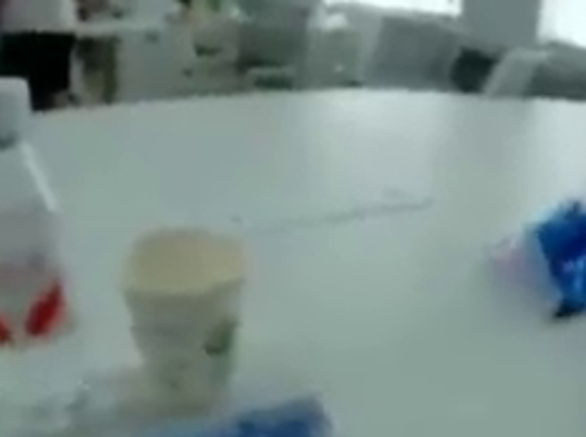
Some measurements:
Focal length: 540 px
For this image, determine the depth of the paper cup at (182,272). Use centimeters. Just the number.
25.4
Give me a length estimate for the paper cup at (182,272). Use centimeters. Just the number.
9.6
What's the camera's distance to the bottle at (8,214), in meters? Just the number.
0.185
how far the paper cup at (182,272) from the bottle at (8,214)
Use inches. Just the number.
3.6
